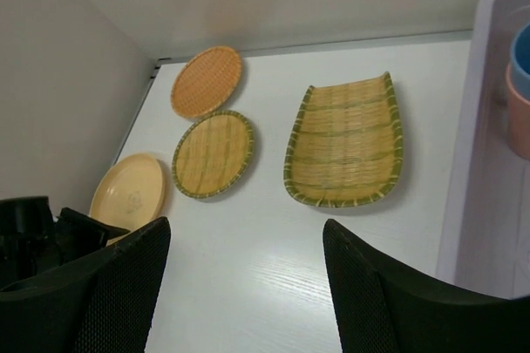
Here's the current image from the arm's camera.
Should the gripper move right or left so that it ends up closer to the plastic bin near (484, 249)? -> Right.
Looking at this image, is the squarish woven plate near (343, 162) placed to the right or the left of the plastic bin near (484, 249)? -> Left.
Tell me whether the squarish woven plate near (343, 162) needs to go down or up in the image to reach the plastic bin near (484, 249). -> Down.
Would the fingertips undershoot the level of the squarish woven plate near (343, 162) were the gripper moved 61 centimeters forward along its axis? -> No.
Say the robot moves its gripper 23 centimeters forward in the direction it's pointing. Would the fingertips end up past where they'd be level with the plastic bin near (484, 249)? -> Yes.
